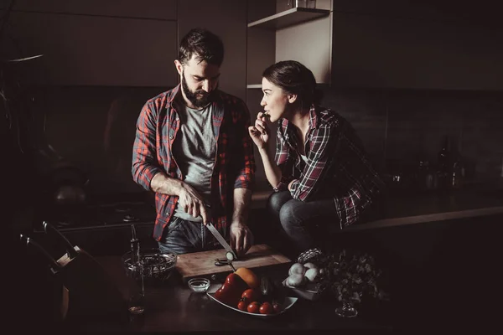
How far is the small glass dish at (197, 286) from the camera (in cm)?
167.1
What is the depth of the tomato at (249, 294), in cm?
153.5
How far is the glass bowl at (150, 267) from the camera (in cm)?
172.5
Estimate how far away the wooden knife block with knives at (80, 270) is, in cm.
146.2
